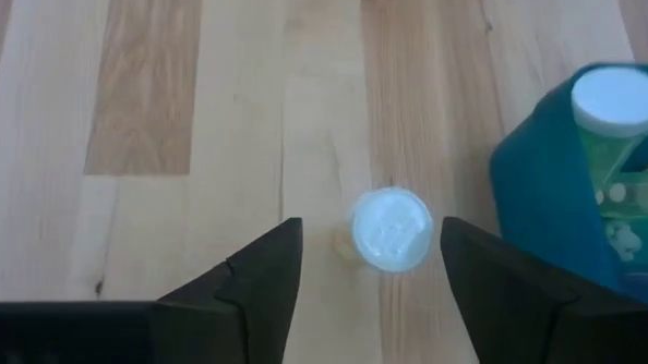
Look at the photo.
In a top-to-bottom list of what's in the photo, would the bottle located at (647, 193) be placed ahead of the white cap located at (618, 95)? Format: JSON
=> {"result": "no"}
Rotating the image by a full turn, which half holds the bottle located at (647, 193), right or left? Format: JSON
=> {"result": "right"}
With +z pointing forward from the camera, does the bottle located at (647, 193) have the greater z coordinate compared with the white cap located at (618, 95)? Format: JSON
=> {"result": "yes"}
